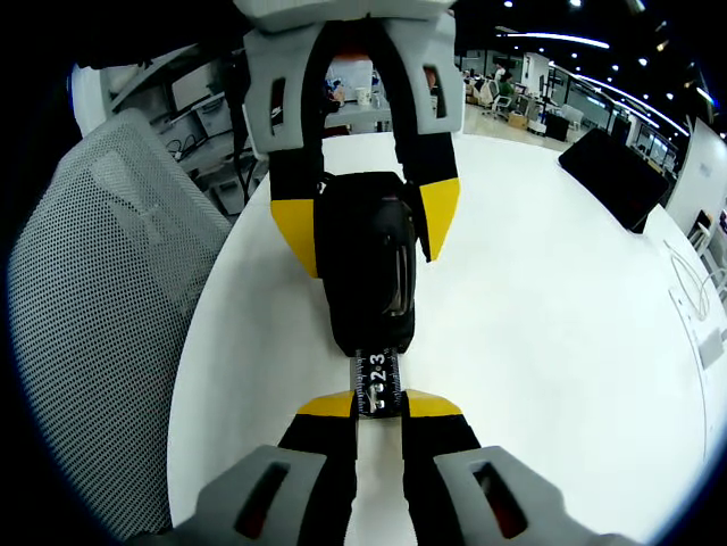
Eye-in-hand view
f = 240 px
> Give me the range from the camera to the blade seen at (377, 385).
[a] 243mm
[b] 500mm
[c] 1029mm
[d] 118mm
[d] 118mm
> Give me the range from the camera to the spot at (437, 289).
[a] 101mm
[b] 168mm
[b] 168mm
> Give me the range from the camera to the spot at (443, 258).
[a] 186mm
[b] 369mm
[a] 186mm
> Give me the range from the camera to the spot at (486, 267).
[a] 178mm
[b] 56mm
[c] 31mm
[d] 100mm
[a] 178mm
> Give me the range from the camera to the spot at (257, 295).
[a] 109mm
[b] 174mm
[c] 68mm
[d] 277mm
[b] 174mm
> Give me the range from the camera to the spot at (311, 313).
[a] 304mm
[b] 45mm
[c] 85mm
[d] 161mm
[d] 161mm
